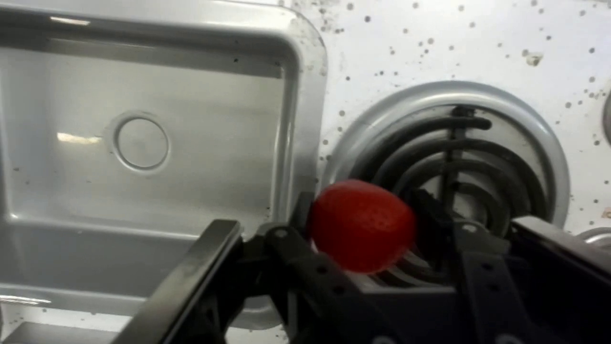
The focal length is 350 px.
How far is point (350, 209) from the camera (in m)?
0.146
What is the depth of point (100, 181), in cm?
27.5
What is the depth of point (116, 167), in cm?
27.1
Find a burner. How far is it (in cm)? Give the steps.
Pixel: (455, 137)
Edges: (358, 121), (567, 183)
Apparent size = sqrt((567 - 358)^2 + (183 - 121)^2) = 218 px
Actual size: about 11.8 cm
Distance from the camera = focal length * actual size / apparent size = 350 * 11.8 / 218 = 18.9 cm
